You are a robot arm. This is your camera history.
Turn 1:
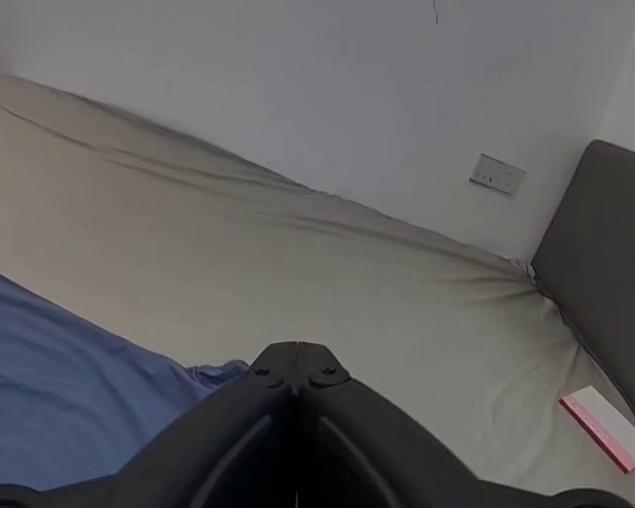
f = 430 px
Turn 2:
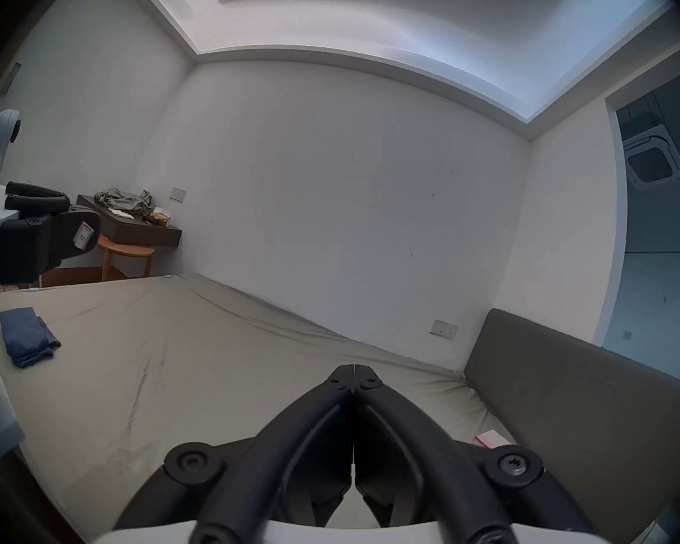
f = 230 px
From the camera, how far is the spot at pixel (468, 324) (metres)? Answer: 1.365 meters
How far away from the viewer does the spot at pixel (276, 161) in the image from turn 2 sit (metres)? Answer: 1.441 meters
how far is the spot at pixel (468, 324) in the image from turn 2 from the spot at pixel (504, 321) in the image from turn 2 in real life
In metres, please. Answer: 0.293 meters
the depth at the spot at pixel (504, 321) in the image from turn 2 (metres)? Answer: 1.093 meters
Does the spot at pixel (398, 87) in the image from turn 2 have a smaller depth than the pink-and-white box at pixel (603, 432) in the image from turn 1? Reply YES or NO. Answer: NO
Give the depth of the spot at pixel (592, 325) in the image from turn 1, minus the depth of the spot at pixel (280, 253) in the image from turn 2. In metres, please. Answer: -0.489 meters
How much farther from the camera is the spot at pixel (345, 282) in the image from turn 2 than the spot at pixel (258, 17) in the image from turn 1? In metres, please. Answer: 0.313 meters
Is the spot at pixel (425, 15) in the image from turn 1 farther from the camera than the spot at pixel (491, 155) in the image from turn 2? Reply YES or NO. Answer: NO
